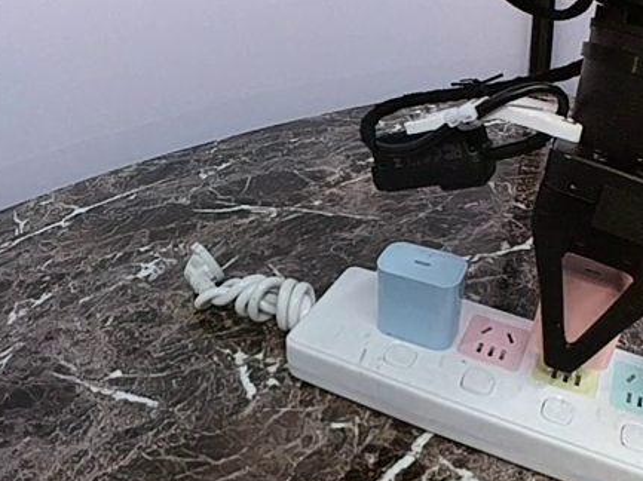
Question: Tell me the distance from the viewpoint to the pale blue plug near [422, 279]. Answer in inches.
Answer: 9.1

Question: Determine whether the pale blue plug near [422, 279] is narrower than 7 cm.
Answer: Yes.

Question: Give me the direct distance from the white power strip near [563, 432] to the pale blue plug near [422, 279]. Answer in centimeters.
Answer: 9.7

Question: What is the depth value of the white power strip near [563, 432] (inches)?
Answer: 8.0

